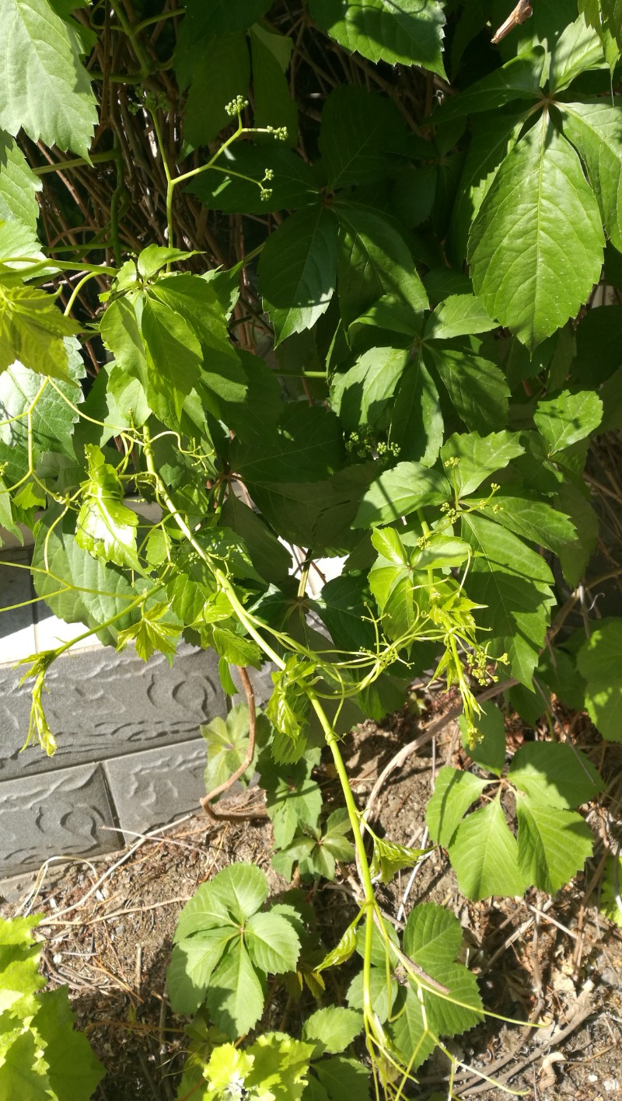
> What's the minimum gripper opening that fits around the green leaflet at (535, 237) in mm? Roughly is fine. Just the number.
65
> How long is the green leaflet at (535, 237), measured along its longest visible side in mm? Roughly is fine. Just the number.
115
